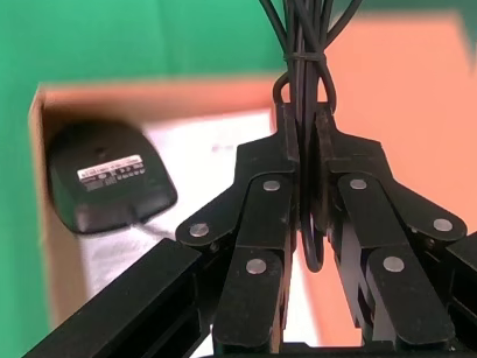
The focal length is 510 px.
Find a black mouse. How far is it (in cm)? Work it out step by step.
Pixel: (113, 190)
Edges: (50, 185), (162, 163)
Size in the image = sqrt((162 - 50)^2 + (185 - 163)^2) = 114 px
Actual size: about 6.1 cm
Distance from the camera = focal length * actual size / size in the image = 510 * 6.1 / 114 = 27.3 cm
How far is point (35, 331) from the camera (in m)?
0.28
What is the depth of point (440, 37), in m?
0.42
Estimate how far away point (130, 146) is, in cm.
29.4
